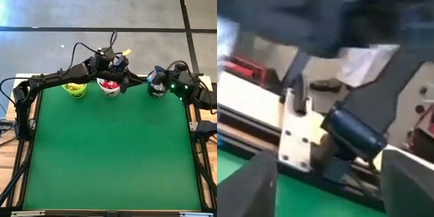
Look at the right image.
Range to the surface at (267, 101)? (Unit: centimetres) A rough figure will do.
That's 64 cm.
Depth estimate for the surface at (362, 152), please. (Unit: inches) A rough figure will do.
About 20 in.
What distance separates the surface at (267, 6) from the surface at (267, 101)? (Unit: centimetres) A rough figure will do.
I'd say 48 cm.
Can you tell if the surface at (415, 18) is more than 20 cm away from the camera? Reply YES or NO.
NO
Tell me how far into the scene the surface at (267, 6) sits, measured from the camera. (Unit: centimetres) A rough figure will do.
I'd say 16 cm.
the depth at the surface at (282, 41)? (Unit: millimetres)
I'd say 170 mm.
